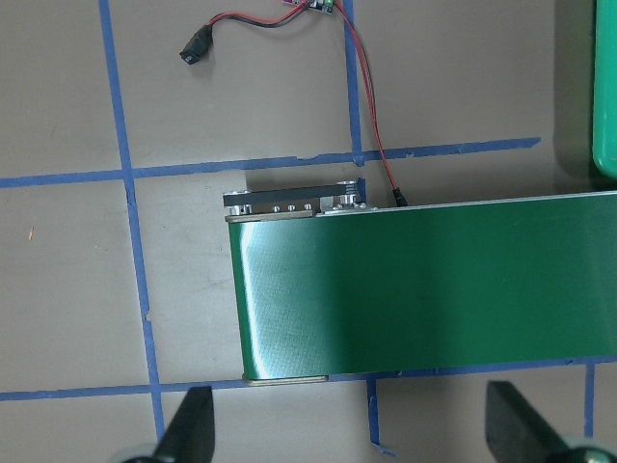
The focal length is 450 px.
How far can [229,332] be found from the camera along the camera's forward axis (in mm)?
487

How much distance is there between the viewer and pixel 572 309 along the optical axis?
404mm

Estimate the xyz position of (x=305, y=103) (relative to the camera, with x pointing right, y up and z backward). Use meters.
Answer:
(-0.006, 0.130, -0.450)

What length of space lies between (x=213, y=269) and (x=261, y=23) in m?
0.253

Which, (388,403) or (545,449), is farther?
(388,403)

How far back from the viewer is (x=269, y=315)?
1.337ft

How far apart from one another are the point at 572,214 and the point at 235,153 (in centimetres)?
32.0

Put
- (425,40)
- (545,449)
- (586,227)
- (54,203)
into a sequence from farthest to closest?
(54,203), (425,40), (586,227), (545,449)

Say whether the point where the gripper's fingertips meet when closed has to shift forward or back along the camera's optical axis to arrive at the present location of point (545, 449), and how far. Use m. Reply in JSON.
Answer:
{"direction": "back", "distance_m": 0.051}

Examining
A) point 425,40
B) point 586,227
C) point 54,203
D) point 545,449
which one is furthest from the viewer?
point 54,203

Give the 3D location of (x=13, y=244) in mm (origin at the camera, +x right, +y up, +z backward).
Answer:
(-317, -12, -475)

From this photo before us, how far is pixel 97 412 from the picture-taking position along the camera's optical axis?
50.4 centimetres

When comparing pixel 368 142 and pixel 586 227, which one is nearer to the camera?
pixel 586 227

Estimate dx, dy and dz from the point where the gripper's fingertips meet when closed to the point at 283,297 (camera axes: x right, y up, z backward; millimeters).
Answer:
(-37, -1, -245)

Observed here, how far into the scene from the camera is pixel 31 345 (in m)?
0.493

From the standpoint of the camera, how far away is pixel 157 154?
18.09 inches

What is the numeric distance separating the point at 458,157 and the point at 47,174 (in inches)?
16.70

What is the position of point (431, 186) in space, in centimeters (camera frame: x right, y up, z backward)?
(12.4, 4.8, -46.0)

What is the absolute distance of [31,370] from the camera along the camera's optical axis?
0.497 metres

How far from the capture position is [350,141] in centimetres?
45.5

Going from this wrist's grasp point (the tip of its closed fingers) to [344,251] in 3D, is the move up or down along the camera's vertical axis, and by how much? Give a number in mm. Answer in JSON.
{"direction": "up", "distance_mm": 41}

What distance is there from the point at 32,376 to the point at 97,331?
9.5cm

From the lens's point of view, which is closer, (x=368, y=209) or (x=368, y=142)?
(x=368, y=209)

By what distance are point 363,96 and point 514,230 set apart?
0.192 m

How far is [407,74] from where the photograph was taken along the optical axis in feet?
1.458

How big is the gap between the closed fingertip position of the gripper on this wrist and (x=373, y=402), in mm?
364

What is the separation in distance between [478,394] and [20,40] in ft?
1.982
